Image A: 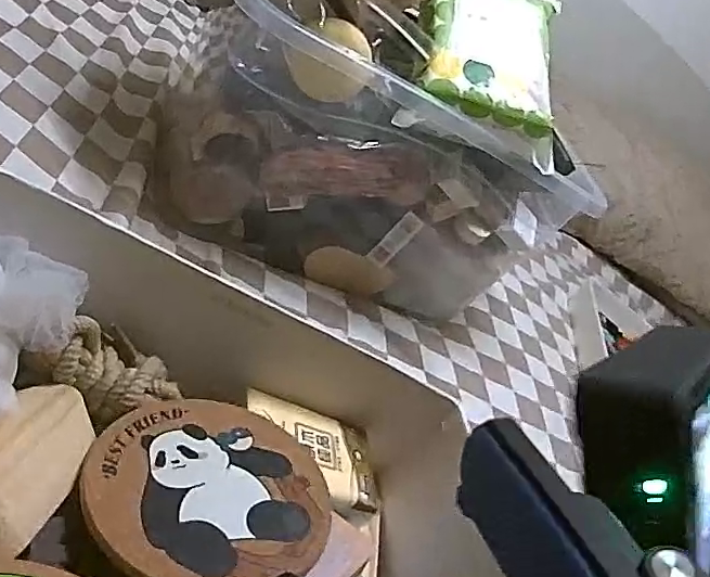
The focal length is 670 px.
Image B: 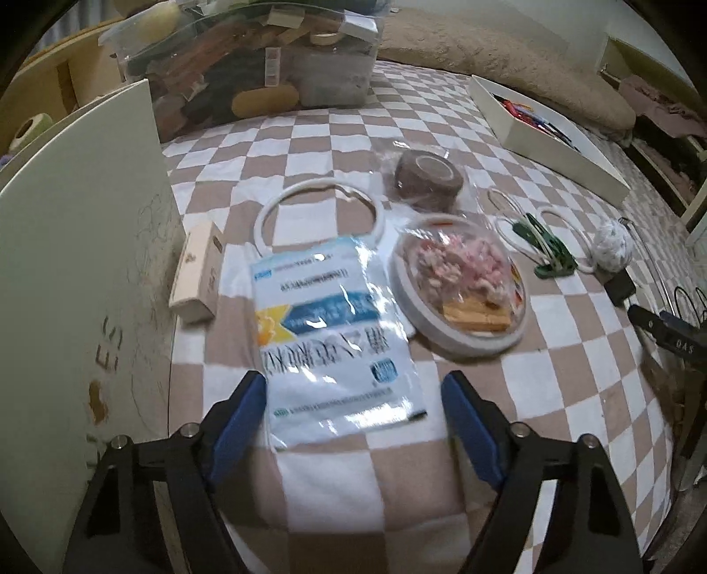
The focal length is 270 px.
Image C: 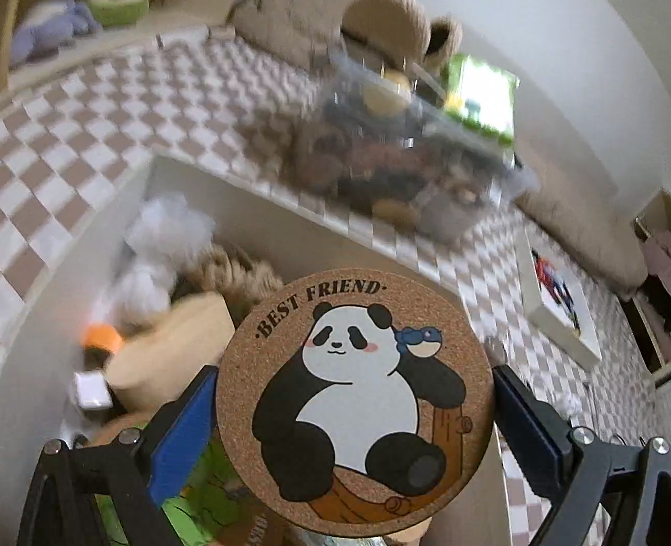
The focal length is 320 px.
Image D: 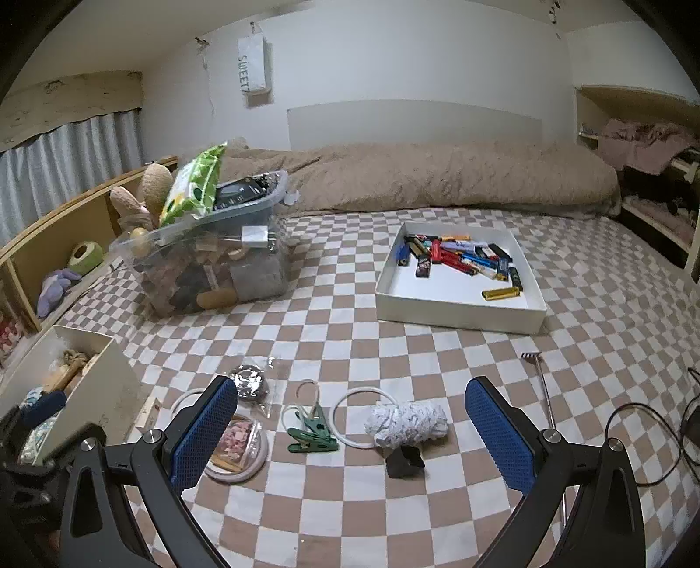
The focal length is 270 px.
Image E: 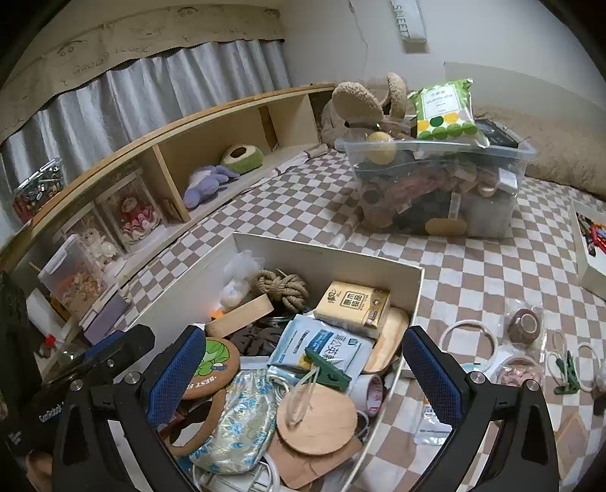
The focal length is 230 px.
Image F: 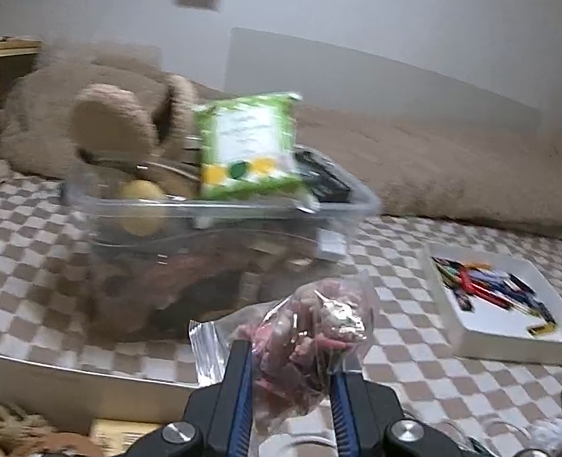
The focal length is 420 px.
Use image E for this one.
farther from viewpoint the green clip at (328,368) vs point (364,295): Point (364,295).
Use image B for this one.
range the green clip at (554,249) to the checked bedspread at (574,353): 0.08 m.
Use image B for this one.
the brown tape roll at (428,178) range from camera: 0.16 m.
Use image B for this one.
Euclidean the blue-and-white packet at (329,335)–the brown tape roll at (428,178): 0.12 m.
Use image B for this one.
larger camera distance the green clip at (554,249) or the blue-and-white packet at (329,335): The green clip.
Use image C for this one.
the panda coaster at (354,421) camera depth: 0.09 m.
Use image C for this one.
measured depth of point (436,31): 0.32 m.
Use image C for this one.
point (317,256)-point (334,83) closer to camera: Point (317,256).
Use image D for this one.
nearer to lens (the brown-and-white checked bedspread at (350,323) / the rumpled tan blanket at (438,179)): The brown-and-white checked bedspread.
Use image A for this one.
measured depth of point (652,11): 1.24 m.
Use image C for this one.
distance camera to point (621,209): 1.13 m.
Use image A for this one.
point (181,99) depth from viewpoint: 0.51 m.
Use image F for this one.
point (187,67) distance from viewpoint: 1.15 m.
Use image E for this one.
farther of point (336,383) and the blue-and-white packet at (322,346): The blue-and-white packet at (322,346).
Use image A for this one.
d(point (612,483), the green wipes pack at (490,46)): 0.42 m.
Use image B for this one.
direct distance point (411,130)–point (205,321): 0.29 m.
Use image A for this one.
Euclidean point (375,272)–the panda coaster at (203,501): 0.38 m.
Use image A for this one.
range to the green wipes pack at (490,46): 0.49 m.
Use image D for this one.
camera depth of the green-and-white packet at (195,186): 0.36 m.
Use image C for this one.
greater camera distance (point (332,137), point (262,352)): Point (332,137).
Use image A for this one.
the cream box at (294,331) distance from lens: 0.30 m.
